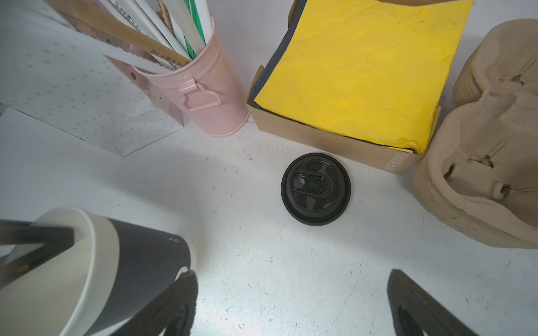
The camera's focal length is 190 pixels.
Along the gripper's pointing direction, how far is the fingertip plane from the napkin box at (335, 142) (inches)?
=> 6.2 in from the fingertips.
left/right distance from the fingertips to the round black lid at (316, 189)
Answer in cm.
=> Roughly 4.1 cm to the right.
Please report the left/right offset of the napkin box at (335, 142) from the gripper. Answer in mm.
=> Best guess: 63 mm to the right.
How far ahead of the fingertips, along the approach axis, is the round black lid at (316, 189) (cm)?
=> I'd say 13.7 cm.
